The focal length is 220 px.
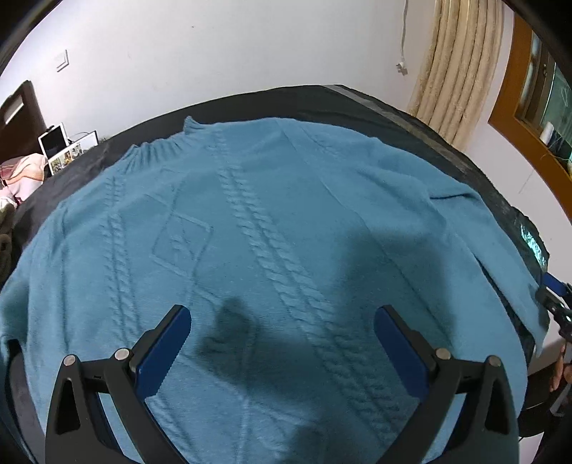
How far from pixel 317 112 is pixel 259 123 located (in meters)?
0.134

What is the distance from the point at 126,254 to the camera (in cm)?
15.6

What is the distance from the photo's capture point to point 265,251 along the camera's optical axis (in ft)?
0.533

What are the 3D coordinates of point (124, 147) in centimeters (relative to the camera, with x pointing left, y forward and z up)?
(26.4, 27.8, 16.2)

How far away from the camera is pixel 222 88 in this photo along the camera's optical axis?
707mm

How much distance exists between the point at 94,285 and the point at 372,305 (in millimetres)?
223

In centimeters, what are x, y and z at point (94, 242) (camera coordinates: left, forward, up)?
(18.4, 16.1, 0.2)

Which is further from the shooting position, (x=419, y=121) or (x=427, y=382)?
(x=419, y=121)

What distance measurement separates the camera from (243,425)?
9.6 cm

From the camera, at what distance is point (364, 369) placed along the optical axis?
0.382ft

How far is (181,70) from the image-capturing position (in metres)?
0.589

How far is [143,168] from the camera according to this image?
22.1 cm

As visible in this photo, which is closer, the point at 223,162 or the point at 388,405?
the point at 388,405

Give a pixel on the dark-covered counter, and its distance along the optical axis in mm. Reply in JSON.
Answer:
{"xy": [321, 100], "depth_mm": 380}

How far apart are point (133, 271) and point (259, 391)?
0.130m

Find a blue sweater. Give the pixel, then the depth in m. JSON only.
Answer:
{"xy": [250, 232], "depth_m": 0.171}

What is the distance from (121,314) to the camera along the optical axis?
12.8cm

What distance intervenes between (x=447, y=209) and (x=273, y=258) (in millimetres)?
208

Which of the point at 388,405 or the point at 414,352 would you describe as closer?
the point at 414,352
